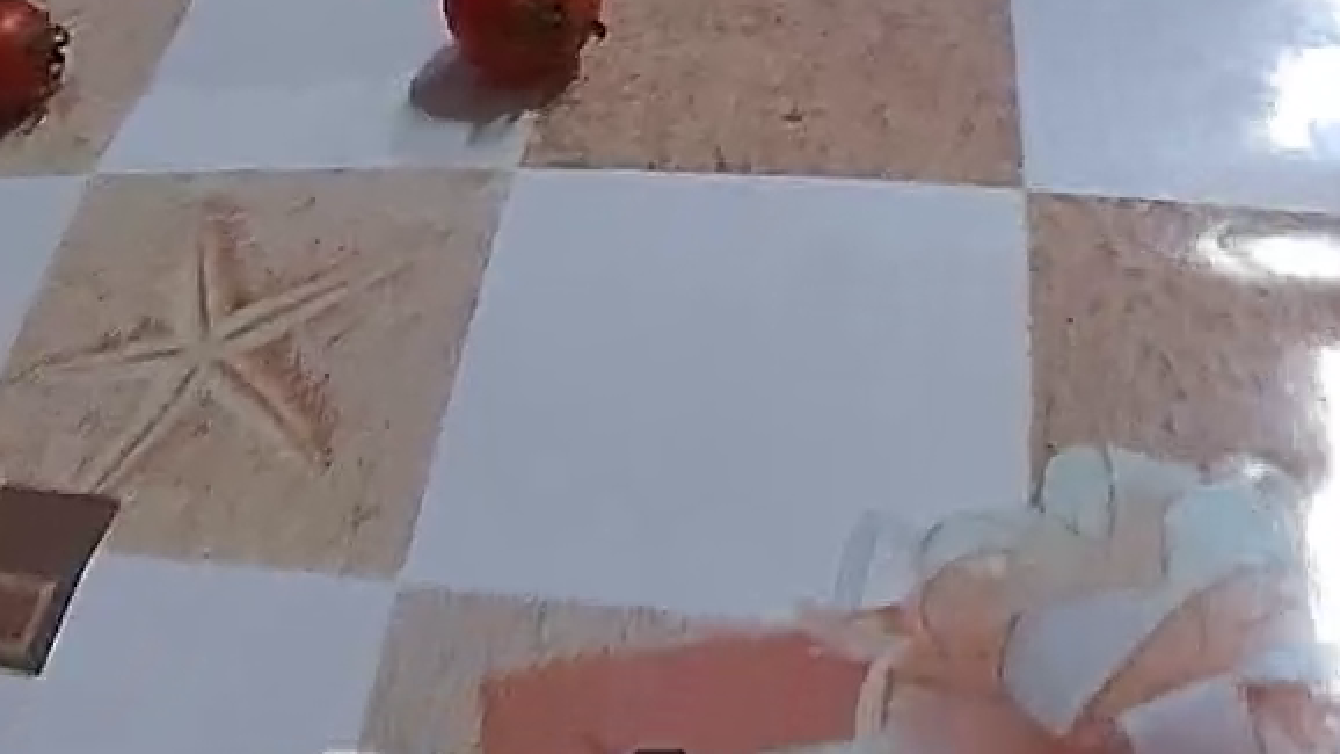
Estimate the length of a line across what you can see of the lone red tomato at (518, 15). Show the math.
True size ≈ 2.2 cm
Endpoints: (443, 15), (603, 15)
Apparent size = 603 − 443 = 160 px
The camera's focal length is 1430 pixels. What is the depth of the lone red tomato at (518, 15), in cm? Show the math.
Depth = focal length × true size ÷ apparent size = 1430 × 2.2 ÷ 160 = 19.7 cm
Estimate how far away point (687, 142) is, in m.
0.186
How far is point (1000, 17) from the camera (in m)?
0.190
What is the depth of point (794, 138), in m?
0.183
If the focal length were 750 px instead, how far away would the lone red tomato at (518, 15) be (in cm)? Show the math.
Depth = focal length × true size ÷ apparent size = 750 × 2.2 ÷ 160 = 10.3 cm
